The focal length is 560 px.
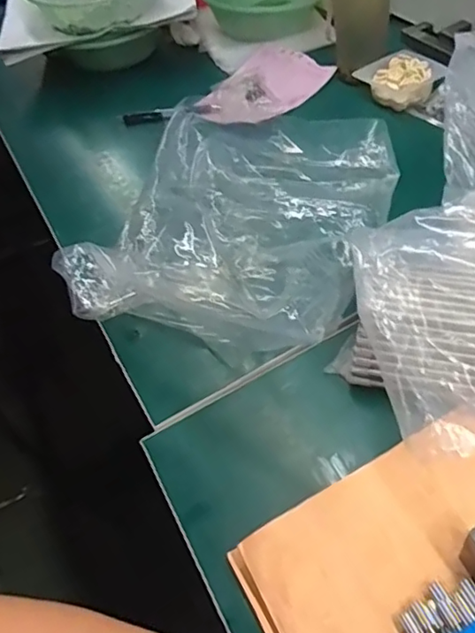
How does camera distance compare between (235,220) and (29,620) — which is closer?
(29,620)

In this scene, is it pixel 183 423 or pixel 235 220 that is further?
pixel 235 220

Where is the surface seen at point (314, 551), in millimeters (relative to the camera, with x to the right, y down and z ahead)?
(48, 145, 358)

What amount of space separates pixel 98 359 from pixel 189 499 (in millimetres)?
811

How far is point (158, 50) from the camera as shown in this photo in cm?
86.2

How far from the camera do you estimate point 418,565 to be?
0.35m

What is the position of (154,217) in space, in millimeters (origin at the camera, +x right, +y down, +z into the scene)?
(-87, -104, 586)

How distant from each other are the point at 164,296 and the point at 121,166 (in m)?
0.24

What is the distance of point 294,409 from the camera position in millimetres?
444

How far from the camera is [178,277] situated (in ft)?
1.74

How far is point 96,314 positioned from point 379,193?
12.30 inches

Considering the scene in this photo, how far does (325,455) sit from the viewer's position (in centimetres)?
41.4

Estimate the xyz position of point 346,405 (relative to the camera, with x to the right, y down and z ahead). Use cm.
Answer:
(8.6, 6.9, 44.2)

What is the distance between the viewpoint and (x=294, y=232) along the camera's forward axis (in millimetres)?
548

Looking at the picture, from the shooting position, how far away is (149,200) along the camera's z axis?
587 mm

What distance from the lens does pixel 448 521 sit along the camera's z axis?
1.191ft

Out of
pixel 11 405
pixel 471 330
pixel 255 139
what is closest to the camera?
pixel 471 330

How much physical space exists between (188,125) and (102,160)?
125 millimetres

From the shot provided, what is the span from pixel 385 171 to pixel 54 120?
58.3 centimetres

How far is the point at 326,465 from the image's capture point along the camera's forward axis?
0.41 m

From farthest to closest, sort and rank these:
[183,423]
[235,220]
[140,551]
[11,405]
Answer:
[140,551] → [11,405] → [235,220] → [183,423]

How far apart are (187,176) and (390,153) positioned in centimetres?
23.0

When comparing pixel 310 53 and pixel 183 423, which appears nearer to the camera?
pixel 183 423
